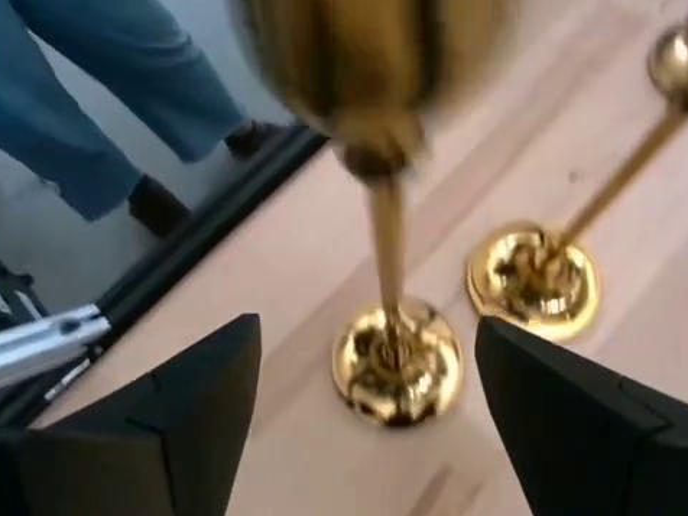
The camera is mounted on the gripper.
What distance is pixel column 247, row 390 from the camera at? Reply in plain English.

Pixel column 247, row 390 has a depth from the camera of 0.093 metres.

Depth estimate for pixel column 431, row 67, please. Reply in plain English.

The image puts pixel column 431, row 67 at a depth of 0.070 metres.

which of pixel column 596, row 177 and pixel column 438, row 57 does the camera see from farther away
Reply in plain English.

Seen from the camera, of pixel column 596, row 177 and pixel column 438, row 57 the further one is pixel column 596, row 177.

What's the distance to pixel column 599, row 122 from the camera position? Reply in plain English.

In this image, the depth of pixel column 599, row 122 is roughly 0.280 metres.

